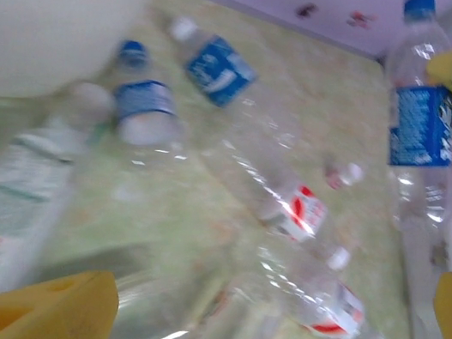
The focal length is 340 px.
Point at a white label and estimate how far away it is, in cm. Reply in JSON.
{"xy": [338, 327], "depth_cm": 37.0}
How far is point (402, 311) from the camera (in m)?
0.537
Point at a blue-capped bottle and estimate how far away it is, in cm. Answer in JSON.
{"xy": [420, 105], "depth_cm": 31.6}
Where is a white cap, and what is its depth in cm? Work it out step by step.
Pixel: (183, 27)
Edges: (173, 37), (192, 19)
Size in pixels = sqrt((192 - 173)^2 + (37 - 19)^2) = 26 px
Actual size: about 3.3 cm
Distance from the camera = focal length * actual size / size in pixels = 340 * 3.3 / 26 = 43.2 cm
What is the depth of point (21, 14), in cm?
19.8
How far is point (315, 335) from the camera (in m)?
0.416
